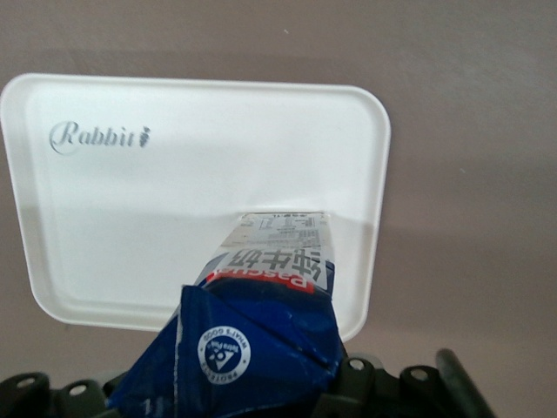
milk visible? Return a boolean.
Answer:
True
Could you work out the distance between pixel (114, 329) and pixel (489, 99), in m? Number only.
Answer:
0.385
